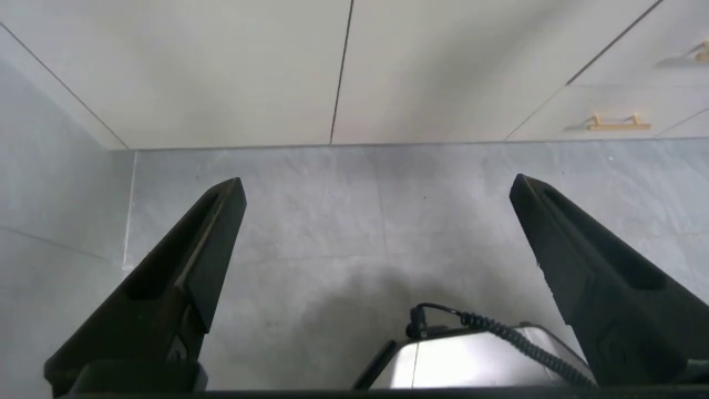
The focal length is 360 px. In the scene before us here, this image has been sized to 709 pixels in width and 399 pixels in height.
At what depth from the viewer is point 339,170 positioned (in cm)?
87.9

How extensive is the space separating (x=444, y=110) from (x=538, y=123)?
0.814ft

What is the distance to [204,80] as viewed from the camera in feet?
1.756

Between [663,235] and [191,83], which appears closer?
[191,83]

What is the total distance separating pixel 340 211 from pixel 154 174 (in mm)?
426

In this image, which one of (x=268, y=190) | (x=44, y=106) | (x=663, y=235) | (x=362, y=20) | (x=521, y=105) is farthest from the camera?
(x=663, y=235)

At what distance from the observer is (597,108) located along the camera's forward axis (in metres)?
0.751

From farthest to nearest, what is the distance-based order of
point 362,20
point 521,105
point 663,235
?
point 663,235 > point 521,105 > point 362,20

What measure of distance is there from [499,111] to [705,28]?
313mm

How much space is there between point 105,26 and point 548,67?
0.648 metres

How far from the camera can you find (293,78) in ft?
1.822

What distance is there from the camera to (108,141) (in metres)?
0.663

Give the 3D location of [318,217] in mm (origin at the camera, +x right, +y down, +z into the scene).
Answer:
(-81, 33, 839)

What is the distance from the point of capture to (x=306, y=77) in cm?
55.6

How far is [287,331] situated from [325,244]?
8.01 inches

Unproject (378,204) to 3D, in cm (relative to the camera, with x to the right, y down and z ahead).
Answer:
(6.0, 0.2, 86.8)

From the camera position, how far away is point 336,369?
0.751 metres

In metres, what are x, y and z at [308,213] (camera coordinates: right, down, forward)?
(-0.104, 0.022, 0.838)

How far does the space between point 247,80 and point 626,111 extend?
0.789 meters

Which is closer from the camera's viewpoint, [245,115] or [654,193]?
[245,115]

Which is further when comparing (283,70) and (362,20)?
(283,70)

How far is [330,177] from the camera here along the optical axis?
34.28 inches

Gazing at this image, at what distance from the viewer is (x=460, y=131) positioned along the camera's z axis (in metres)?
0.788
